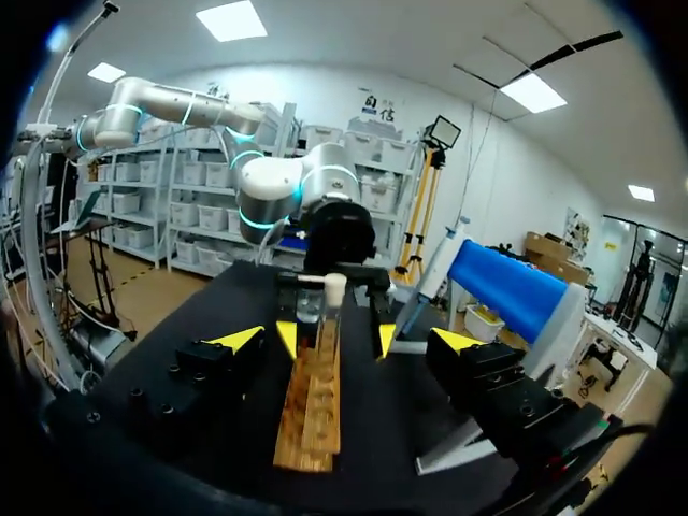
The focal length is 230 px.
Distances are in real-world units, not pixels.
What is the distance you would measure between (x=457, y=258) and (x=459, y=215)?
2439 mm

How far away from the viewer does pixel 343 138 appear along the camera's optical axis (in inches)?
70.36

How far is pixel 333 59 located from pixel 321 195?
2606mm

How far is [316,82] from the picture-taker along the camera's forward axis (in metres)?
2.030

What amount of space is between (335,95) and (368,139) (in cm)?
91.3

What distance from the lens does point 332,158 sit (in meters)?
0.366

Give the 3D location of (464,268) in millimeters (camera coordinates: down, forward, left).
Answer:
(26, 316, -178)

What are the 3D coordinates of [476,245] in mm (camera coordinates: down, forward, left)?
(-9, 308, -196)

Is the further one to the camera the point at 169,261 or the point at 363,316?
the point at 169,261

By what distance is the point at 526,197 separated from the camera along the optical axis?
2.455 metres

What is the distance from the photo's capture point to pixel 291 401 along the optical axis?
256mm

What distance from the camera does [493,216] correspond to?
250.2cm

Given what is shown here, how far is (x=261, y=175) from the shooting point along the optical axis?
1.073 ft

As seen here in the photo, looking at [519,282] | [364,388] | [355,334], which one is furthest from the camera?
[355,334]

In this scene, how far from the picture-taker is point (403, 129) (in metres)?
2.208

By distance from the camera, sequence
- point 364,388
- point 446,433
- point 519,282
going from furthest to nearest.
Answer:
point 364,388 → point 446,433 → point 519,282

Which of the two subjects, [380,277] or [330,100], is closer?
[380,277]

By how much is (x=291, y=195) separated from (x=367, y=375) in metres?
0.341

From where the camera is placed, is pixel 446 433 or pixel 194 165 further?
pixel 194 165

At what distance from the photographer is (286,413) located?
0.775 ft

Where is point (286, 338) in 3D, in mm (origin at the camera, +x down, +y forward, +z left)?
(83, 201, 60)

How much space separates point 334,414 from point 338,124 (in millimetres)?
2509

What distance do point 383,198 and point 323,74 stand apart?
1.703 metres
